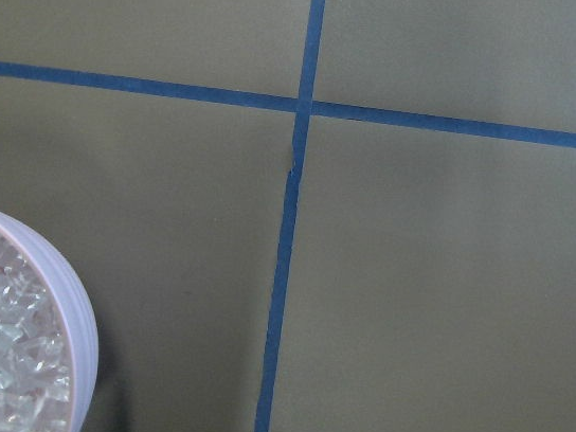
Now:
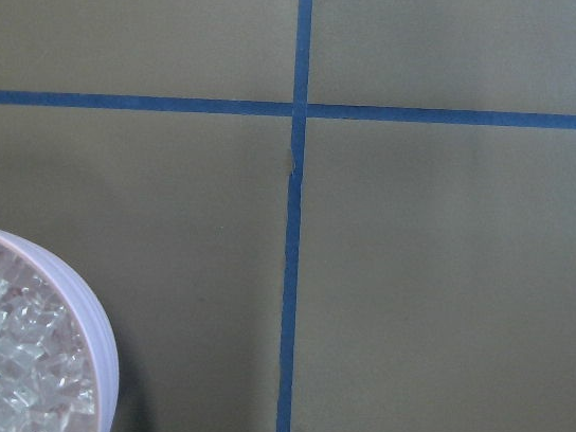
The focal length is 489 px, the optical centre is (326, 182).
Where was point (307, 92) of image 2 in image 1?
[313, 89]
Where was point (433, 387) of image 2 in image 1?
[417, 399]
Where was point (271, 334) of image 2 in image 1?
[257, 332]
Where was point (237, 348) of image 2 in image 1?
[221, 344]
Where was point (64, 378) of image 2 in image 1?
[41, 362]
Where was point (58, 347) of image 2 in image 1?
[38, 330]
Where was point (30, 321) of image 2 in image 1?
[11, 301]
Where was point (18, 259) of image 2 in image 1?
[2, 239]
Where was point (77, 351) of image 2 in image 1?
[57, 335]
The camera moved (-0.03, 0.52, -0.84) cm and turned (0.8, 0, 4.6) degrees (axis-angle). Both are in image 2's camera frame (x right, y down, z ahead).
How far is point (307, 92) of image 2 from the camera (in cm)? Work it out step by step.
Match in image 1: (313, 89)
Lens distortion: small
Corrected for the turn = (313, 89) rotated by (-0.8, 0, -4.6) degrees = (306, 97)
Parallax in y = 97 − 92 = 5 px, too small to triangulate
Estimated depth ≈ 35.5 cm
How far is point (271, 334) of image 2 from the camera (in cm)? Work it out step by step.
Match in image 1: (257, 332)
Lens distortion: small
Corrected for the turn = (257, 332) rotated by (-0.8, 0, -4.6) degrees = (269, 345)
Parallax in y = 345 − 334 = 11 px
Pixels from centre = 345 − 182 = 163 px
Depth = (focal length × move down − pixels from centre × move ahead) ÷ parallax = (489 × 0.52 − 163 × (-0.84)) ÷ 11 = (254.28 − (-136.92)) ÷ 11 = 391.2 ÷ 11 = 35.6 cm
